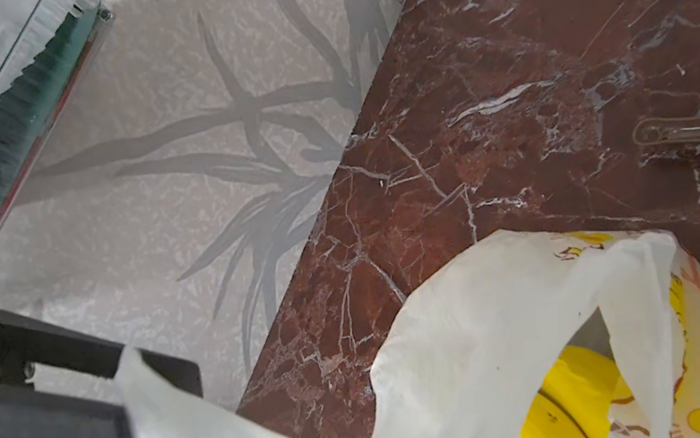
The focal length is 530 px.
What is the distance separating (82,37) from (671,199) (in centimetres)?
50.8

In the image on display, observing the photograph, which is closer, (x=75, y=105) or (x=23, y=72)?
(x=23, y=72)

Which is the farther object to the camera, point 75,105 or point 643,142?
point 75,105

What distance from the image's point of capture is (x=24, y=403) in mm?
109

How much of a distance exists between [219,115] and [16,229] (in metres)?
0.25

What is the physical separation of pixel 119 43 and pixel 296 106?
230 mm

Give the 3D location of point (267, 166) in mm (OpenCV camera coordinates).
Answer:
(-111, -65, 727)

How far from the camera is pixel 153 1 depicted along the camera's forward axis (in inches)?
24.12

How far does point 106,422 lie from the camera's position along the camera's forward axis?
0.11 meters

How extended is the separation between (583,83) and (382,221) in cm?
25.1

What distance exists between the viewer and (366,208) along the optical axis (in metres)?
0.64

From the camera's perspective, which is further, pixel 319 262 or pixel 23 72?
pixel 319 262

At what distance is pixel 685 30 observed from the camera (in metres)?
0.43

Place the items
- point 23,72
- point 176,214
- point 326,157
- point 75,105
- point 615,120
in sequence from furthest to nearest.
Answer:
1. point 326,157
2. point 176,214
3. point 75,105
4. point 23,72
5. point 615,120

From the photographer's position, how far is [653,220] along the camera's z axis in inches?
15.51

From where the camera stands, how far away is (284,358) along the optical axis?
64.8 cm

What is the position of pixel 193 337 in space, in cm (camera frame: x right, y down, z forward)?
(-20.4, 14.6, 70.4)

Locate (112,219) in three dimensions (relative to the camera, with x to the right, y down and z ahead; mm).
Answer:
(-271, 1, 623)

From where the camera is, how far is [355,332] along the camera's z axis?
57.6cm

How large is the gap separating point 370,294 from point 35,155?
13.41 inches

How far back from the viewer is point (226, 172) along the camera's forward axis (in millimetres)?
695

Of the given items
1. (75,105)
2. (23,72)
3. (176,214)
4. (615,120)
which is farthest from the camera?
(176,214)

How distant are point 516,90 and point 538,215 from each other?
0.14m
